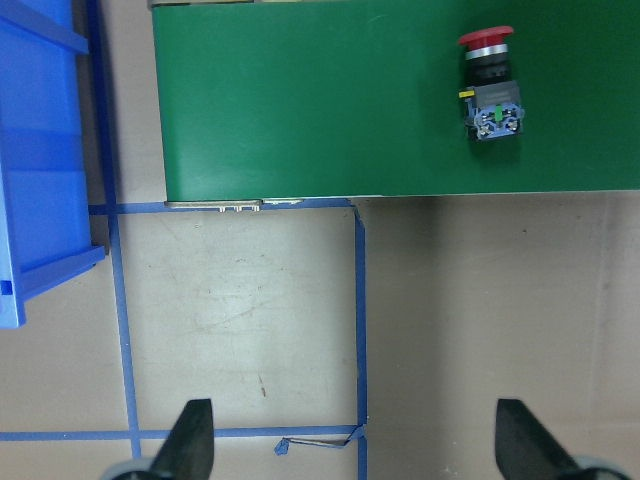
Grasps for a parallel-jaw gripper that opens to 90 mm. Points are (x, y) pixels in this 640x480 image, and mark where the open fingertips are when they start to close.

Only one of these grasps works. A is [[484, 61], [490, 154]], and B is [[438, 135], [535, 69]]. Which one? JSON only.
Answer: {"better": "B", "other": "finger_hits_object"}

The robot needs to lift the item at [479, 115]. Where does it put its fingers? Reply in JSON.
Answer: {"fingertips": [[444, 93], [522, 80]]}

